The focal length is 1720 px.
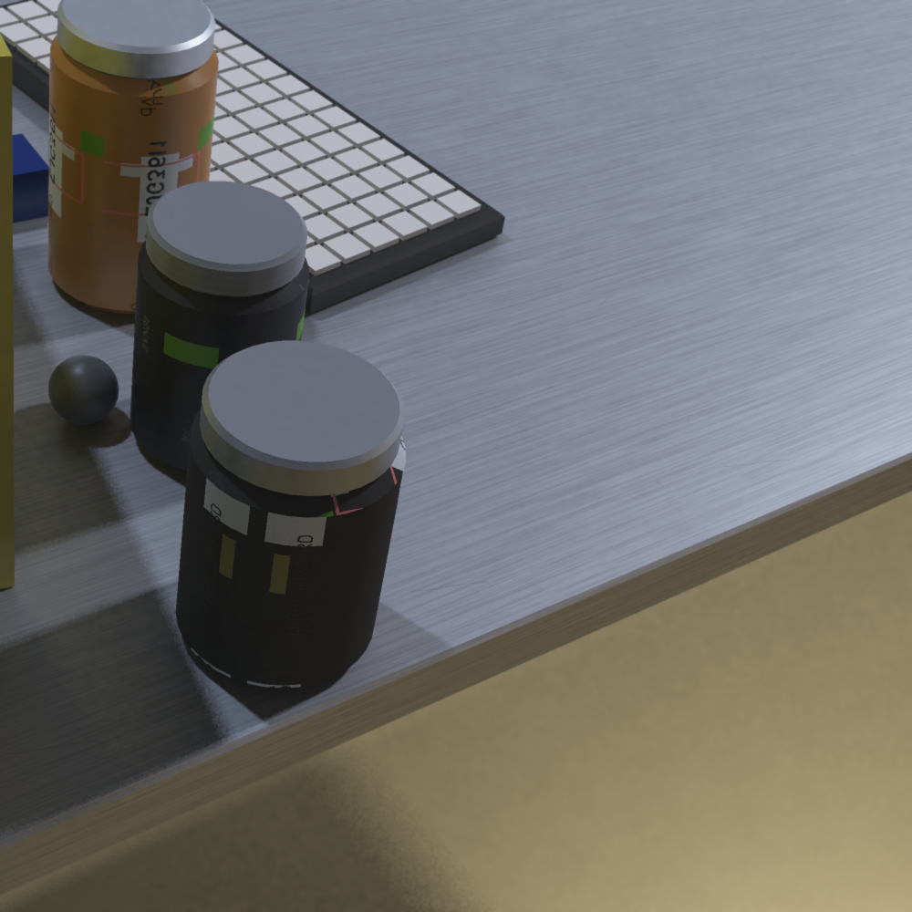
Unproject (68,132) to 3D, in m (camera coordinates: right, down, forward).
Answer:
(-0.163, -0.136, 0.725)

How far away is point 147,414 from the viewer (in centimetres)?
69.4

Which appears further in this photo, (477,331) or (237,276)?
(477,331)

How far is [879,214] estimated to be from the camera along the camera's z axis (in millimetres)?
963

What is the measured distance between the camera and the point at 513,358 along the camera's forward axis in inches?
31.67

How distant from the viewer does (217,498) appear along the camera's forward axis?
0.573m

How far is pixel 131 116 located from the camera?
2.332ft

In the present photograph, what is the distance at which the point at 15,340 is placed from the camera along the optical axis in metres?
0.755

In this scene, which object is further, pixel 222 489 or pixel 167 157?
pixel 167 157

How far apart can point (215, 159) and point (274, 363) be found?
0.299m

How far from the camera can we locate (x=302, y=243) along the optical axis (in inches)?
25.99

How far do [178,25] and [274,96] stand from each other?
0.207m

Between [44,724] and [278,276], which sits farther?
[278,276]

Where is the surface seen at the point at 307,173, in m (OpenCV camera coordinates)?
(-0.075, -0.142, 0.867)

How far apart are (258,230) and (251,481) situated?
0.444 ft

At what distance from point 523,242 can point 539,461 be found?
17.3cm

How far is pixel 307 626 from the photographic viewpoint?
1.973 ft
